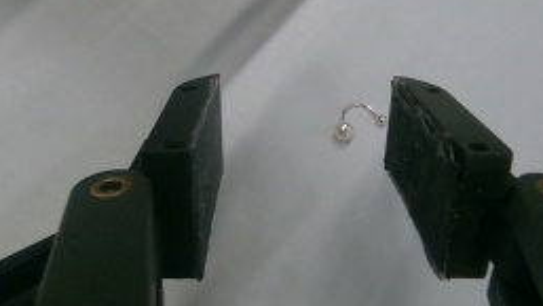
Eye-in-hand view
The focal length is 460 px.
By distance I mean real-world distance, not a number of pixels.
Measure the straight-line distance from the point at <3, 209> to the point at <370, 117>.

Approx. 4.1 in.

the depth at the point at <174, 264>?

Approx. 3.3 in.

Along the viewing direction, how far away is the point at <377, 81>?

Approx. 5.4 in.

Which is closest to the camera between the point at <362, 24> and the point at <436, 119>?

The point at <436, 119>.

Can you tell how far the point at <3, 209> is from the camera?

Approx. 4.8 in.

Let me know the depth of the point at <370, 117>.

Approx. 5.3 in.

